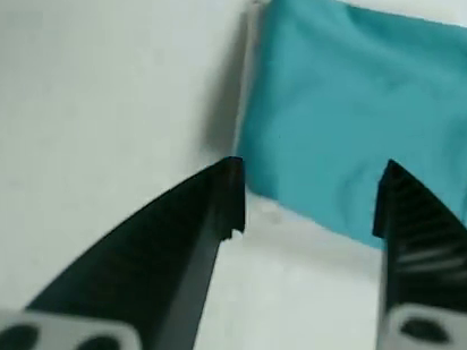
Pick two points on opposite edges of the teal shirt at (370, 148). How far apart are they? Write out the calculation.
True size: about 14.1 cm
Edge pixels: (347, 236), (406, 16)
Size in pixels = sqrt((406 - 347)^2 + (236 - 16)^2) = 228 px
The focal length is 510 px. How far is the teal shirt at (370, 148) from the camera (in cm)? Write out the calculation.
Distance from the camera = focal length * true size / size in pixels = 510 * 14.1 / 228 = 31.5 cm
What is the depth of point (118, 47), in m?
0.317
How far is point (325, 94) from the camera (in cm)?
29.8
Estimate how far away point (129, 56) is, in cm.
31.8
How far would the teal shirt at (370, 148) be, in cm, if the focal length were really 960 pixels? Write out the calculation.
Distance from the camera = focal length * true size / size in pixels = 960 * 14.1 / 228 = 59.4 cm
